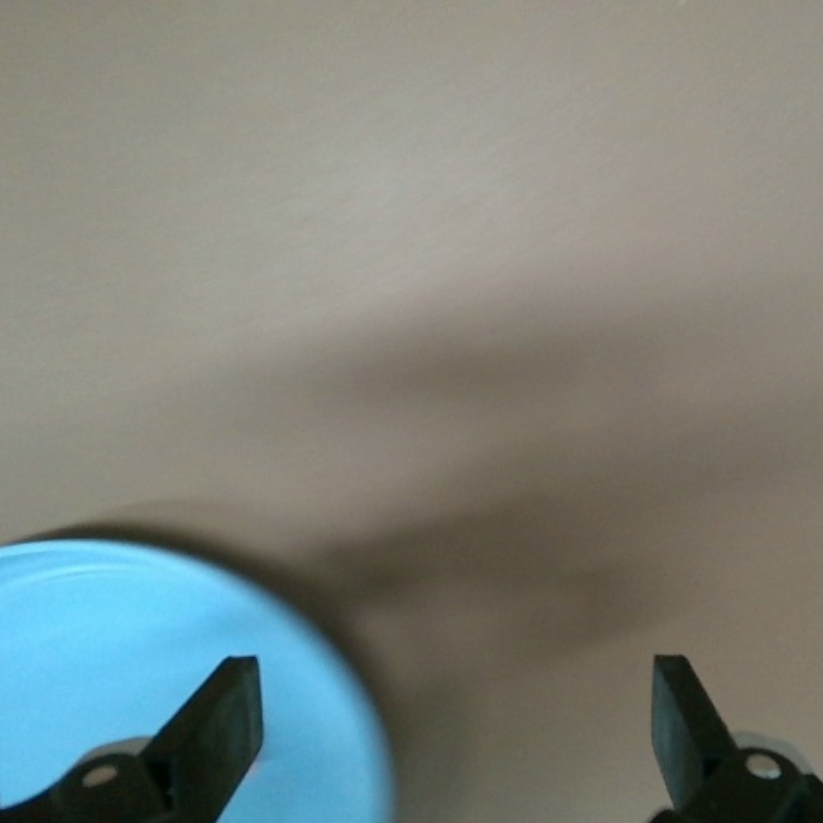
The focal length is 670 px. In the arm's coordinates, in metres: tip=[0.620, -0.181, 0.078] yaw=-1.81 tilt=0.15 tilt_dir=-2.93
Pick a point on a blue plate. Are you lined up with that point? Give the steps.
Blue plate: pixel (50, 650)
Going straight down, the gripper lands at: (457, 534)
Offset right in the picture ≈ -0.149 m
Offset up in the picture ≈ -0.035 m
Picture right, in the arm's axes = (cos(yaw), sin(yaw)) = (cos(-1.81), sin(-1.81)) = (-0.237, -0.972)
Picture up, in the arm's axes = (-sin(yaw), cos(yaw)) = (0.972, -0.237)
Move = offset right × picture right + offset up × picture up = -0.149 × (-0.237, -0.972) + (-0.035) × (0.972, -0.237) = (0.001, 0.153) m
Target = tip + move = (0.620, -0.181) + (0.001, 0.153) = (0.621, -0.028) m
Length of the move = √(0.001² + 0.153²) = 0.153 m
Lined up (within 0.02 m)? 0.153 ≥ 0.02, so no
